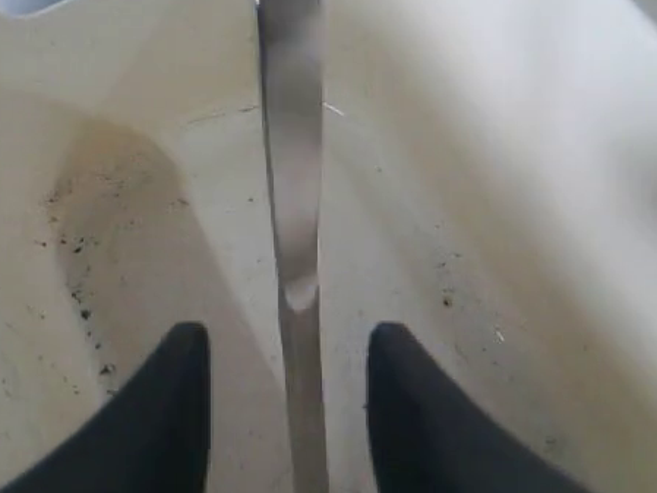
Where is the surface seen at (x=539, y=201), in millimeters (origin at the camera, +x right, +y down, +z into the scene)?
(68, -15, 239)

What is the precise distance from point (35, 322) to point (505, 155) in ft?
0.56

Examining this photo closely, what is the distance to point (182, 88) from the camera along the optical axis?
11.50 inches

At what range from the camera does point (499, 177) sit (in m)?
0.26

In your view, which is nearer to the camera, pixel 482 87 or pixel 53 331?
pixel 482 87

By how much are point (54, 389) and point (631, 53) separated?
0.20 m

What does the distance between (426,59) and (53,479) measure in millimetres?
217

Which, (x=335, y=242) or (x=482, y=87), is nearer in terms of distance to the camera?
(x=482, y=87)

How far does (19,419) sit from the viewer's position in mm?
199

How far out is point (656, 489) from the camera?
0.24 m

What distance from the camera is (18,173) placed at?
10.19 inches

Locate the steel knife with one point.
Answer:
(286,157)

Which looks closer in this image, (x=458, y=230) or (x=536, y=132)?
(x=536, y=132)

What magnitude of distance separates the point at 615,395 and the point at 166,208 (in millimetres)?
181

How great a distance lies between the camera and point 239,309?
0.28 m

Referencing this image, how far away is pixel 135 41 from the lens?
255 mm

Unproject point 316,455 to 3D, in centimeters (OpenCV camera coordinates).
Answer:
(-0.5, 7.4, 26.4)

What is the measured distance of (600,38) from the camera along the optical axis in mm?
173
